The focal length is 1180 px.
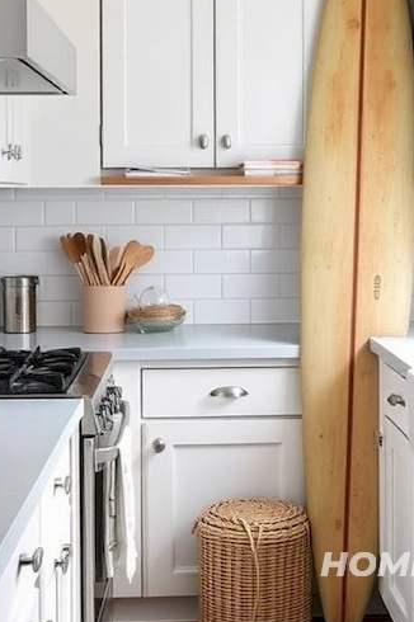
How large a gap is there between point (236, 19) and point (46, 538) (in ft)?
7.24

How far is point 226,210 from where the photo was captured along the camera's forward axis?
4.22 metres

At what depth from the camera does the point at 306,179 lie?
3853mm

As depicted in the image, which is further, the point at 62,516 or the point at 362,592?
the point at 362,592

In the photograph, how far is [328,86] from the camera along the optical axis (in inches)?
150

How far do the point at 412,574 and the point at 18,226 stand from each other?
1.88 meters

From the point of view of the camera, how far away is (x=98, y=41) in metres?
3.88

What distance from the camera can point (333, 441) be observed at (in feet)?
12.3

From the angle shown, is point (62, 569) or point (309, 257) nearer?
point (62, 569)

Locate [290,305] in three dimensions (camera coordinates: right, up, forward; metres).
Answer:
(0.30, 0.02, 4.25)

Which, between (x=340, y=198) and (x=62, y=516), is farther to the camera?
(x=340, y=198)

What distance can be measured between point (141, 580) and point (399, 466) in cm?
96

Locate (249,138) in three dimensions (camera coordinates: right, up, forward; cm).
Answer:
(14, 57, 390)

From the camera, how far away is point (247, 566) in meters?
3.57

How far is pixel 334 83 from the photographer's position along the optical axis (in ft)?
12.5

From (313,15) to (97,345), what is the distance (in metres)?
1.30

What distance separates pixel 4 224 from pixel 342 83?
1294 millimetres

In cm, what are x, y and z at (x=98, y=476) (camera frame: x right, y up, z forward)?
(-27, -42, 300)

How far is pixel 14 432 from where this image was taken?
2337 millimetres

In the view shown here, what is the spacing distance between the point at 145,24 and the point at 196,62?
0.68 ft

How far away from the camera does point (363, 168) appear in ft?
12.5
